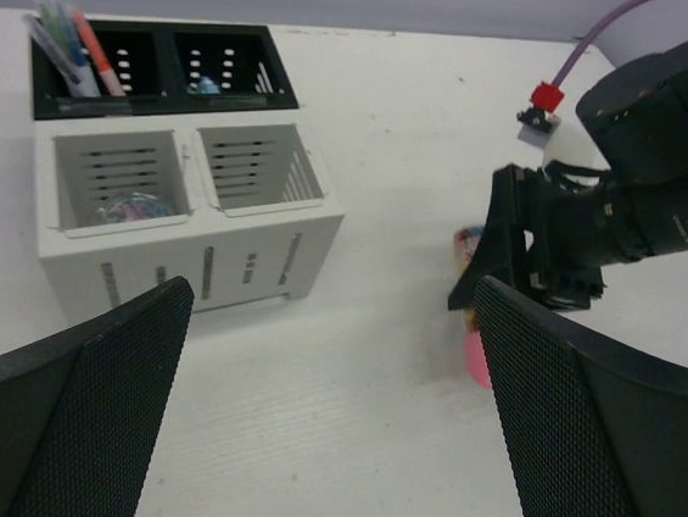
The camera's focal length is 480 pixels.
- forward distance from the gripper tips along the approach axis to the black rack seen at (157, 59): 26.4 centimeters
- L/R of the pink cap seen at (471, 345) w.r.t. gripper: right
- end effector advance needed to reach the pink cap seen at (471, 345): 9.6 centimeters
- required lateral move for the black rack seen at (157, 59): left
